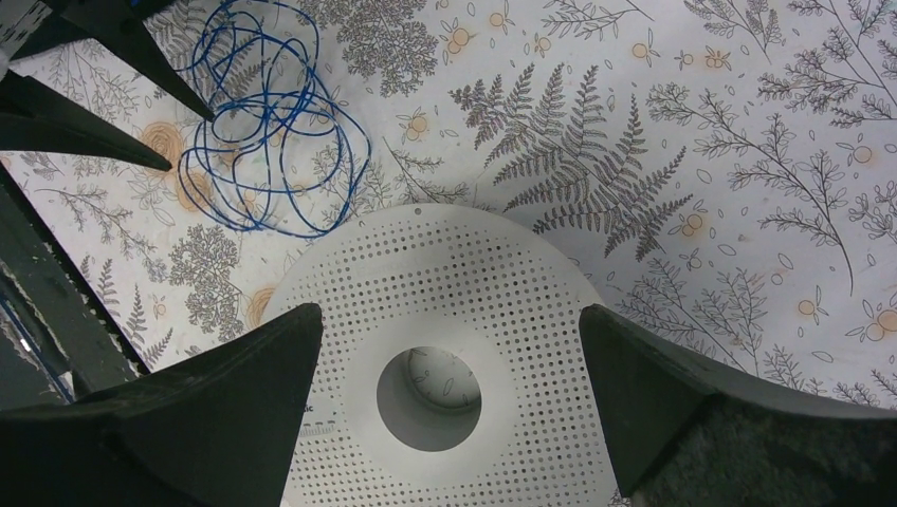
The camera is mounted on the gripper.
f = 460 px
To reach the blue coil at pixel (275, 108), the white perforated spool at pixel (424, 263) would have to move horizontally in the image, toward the left.
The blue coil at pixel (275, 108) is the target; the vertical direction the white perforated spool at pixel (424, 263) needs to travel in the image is up.
